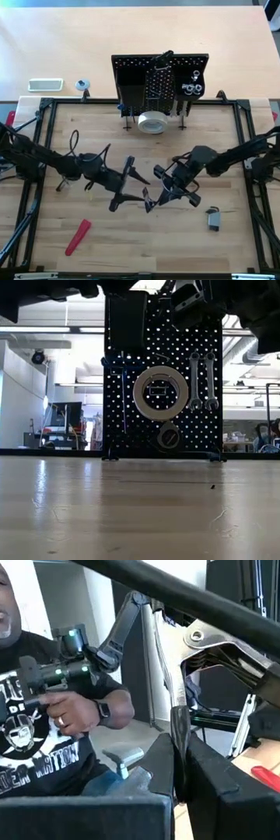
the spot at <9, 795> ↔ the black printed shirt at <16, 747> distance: 13 cm
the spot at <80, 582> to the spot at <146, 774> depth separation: 292 cm
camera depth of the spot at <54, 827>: 4 cm
